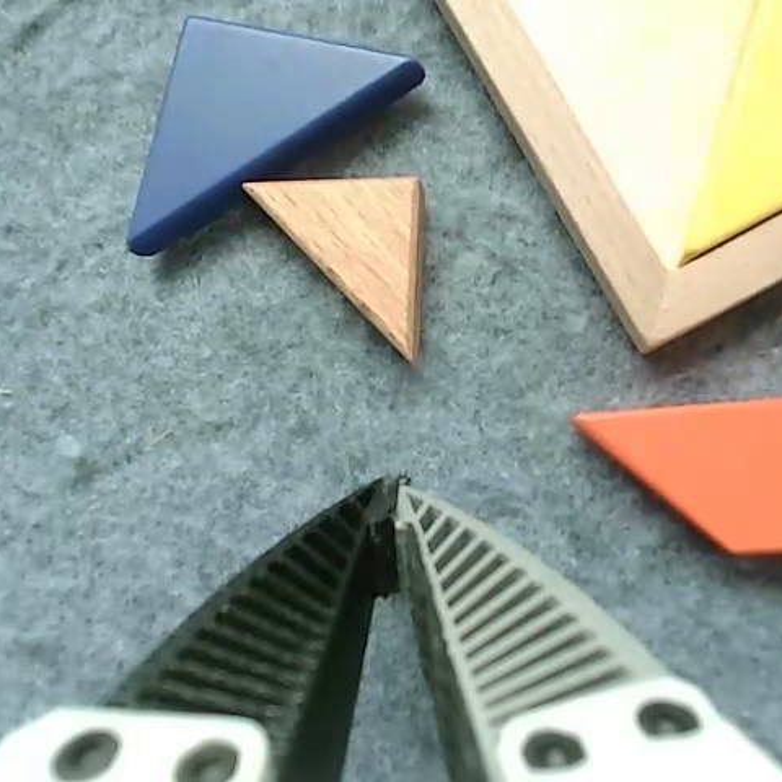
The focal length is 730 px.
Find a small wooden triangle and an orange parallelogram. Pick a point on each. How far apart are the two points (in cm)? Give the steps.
Small wooden triangle: at (359, 248), depth ~ 13.3 cm
Orange parallelogram: at (779, 470), depth ~ 12.0 cm
Gap across the image ~ 8.0 cm
Depth gap = 13.3 - 12.0 = 1.3 cm
Total distance = sqrt(gap across the image**2 + depth gap**2) = sqrt(8.0**2 + 1.3**2) = 8.1 cm
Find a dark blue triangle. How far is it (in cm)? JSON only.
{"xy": [250, 111], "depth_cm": 13.8}
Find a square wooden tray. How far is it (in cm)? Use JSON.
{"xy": [587, 199], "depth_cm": 13.0}
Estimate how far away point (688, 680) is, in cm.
12.7
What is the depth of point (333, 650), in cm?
9.4
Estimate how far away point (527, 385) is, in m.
0.14
